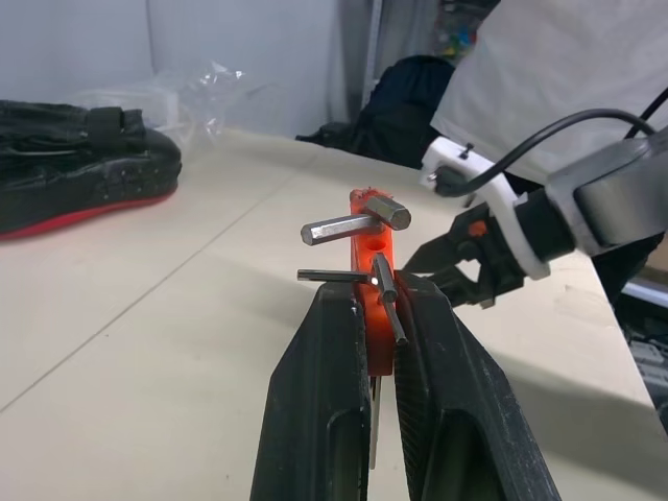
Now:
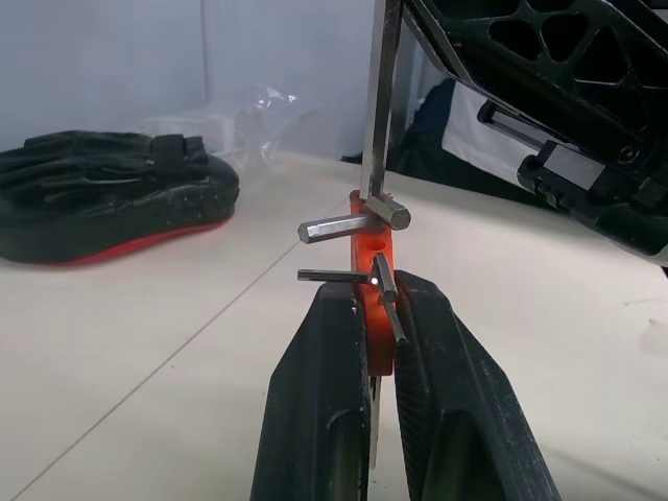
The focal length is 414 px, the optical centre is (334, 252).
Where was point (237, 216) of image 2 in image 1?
[180, 191]
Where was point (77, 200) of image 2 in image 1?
[3, 172]
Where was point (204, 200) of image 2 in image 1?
[142, 174]
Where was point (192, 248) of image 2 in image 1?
[131, 223]
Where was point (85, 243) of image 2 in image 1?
[13, 217]
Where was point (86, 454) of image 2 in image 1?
[10, 422]
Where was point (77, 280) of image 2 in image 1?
[6, 254]
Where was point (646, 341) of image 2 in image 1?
[562, 306]
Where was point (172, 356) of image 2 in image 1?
[106, 326]
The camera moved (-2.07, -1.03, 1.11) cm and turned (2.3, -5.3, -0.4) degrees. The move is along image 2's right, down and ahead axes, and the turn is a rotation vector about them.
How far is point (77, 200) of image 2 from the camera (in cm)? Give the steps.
Match in image 1: (3, 172)
Lens distortion: too large to triangulate
Estimated depth ≈ 38.6 cm
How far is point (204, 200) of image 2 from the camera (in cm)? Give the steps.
Match in image 1: (142, 174)
Lens distortion: small
Corrected for the turn = (142, 174) rotated by (-2.3, 5.3, 0.4) degrees = (188, 193)
Shift in x = 188 - 204 = -16 px
Pixels from centre = 188 - 334 = -146 px
Depth = (focal length · move right - pixels from centre · move ahead) / shift = (414 · (-2.07) - (-146) · 1.11) / (-16) = (-856.98 - (-162.06)) / (-16) = -694.92 / (-16) = 43.4 cm
